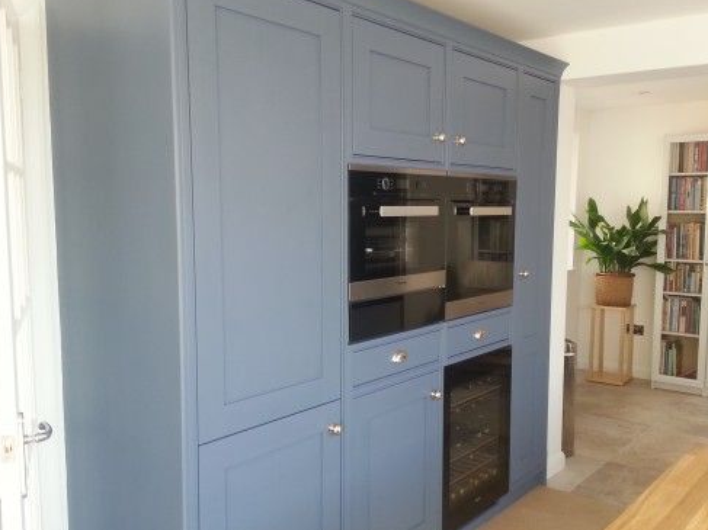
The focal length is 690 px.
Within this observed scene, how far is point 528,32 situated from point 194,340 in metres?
2.43

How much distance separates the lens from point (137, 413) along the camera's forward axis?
6.17ft

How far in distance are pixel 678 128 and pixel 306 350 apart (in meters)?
4.52

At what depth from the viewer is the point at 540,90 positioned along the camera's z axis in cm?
327

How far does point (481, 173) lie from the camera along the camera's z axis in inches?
114

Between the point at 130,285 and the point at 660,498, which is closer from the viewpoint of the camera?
the point at 660,498

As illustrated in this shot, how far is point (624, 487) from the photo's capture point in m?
3.56

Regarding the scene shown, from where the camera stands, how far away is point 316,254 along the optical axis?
83.0 inches

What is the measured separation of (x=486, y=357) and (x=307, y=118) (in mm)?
1474

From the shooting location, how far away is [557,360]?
3.69m

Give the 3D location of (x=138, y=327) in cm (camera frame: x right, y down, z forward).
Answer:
(-57, 17, 185)

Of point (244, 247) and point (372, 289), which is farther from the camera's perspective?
point (372, 289)

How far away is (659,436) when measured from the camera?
4362mm

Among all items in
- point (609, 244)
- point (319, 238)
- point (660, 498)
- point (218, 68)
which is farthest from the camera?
point (609, 244)

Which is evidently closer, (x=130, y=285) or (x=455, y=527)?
(x=130, y=285)

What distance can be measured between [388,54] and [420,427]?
138 cm

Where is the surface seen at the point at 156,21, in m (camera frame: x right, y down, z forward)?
(-0.48, -0.60, 1.72)

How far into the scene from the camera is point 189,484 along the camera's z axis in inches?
70.4

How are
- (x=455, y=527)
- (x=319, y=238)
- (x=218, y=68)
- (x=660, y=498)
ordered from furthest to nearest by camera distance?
(x=455, y=527) → (x=319, y=238) → (x=218, y=68) → (x=660, y=498)

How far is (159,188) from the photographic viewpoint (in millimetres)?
1758

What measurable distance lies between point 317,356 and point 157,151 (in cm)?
79

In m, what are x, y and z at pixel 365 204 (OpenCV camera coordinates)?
(0.04, -0.20, 2.29)

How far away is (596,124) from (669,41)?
2.83 meters
